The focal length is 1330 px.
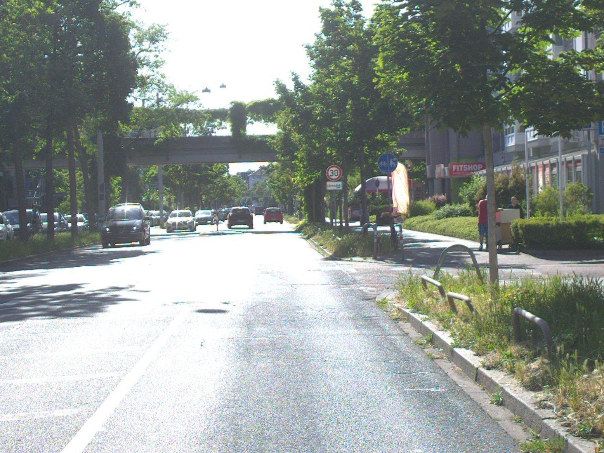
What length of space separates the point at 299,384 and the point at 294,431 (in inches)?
96.6

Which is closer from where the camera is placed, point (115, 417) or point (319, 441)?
point (319, 441)

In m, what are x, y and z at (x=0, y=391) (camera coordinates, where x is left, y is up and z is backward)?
(2.51, -1.36, -11.03)

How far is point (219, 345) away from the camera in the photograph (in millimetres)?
14535

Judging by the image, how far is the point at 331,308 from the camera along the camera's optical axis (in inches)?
766

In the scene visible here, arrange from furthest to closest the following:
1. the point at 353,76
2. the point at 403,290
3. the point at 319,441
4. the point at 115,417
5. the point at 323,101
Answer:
the point at 323,101
the point at 353,76
the point at 403,290
the point at 115,417
the point at 319,441

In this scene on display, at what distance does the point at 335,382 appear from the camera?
38.2 feet

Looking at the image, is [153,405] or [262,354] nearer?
[153,405]

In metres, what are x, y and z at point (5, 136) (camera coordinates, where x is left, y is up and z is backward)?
(9.83, 2.97, -43.96)

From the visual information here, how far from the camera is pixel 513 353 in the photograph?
11.9 metres

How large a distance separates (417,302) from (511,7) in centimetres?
546

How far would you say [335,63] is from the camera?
40.3 m

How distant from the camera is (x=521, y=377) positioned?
10.9 m

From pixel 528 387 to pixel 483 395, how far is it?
2.29ft

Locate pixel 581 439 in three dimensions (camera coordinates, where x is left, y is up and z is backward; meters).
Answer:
(-1.73, -1.31, -8.26)

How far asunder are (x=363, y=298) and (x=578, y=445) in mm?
12942

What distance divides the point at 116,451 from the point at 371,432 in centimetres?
187

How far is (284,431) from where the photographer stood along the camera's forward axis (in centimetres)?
911

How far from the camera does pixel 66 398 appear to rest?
10545mm

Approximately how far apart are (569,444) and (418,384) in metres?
3.51

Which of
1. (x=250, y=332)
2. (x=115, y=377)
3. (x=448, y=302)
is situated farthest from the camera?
(x=448, y=302)

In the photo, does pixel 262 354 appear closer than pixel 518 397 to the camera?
No

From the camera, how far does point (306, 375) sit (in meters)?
12.1
